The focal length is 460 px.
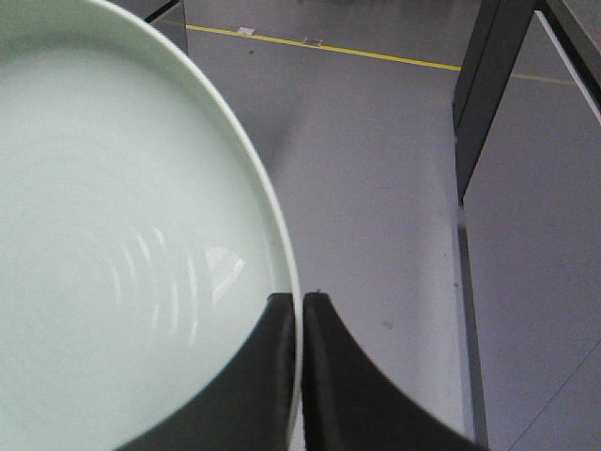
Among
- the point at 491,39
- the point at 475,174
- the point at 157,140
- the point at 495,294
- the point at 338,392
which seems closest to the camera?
the point at 338,392

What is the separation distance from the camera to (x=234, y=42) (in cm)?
294.7

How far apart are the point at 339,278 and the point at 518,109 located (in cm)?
71.0

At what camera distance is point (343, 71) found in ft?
8.891

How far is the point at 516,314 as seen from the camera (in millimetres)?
992

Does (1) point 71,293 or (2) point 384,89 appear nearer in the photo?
(1) point 71,293

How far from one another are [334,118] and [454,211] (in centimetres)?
79.8

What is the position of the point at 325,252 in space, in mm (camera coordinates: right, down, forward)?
(90, 146, 1569)

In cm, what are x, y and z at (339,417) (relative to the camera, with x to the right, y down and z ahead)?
(0.6, 2.9, 6.6)

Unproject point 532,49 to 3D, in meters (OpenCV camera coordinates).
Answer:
(0.611, -0.418, 1.215)

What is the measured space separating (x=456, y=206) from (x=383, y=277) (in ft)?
1.704

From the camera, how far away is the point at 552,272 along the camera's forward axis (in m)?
0.854

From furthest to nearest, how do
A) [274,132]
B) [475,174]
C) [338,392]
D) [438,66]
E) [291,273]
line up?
[438,66], [274,132], [475,174], [291,273], [338,392]

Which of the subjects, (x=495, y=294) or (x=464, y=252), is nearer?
(x=495, y=294)

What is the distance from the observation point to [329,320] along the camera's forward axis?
10.0cm

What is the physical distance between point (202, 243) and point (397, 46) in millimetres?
3207

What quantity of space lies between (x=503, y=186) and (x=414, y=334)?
482 millimetres

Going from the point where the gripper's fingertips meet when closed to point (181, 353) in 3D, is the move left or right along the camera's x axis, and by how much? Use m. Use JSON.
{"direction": "left", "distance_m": 0.036}

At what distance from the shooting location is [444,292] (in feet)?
4.806

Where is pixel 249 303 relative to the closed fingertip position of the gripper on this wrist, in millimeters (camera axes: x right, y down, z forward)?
(-15, -2, 16)

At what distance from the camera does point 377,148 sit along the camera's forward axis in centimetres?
209.5

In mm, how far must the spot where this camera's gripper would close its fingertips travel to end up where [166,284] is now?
50

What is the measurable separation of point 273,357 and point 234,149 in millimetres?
67

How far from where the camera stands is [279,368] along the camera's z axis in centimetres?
8.4

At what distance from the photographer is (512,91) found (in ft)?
4.346

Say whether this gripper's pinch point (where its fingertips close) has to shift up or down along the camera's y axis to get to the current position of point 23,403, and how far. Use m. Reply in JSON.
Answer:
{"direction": "down", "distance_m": 0.033}

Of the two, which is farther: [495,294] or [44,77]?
[495,294]
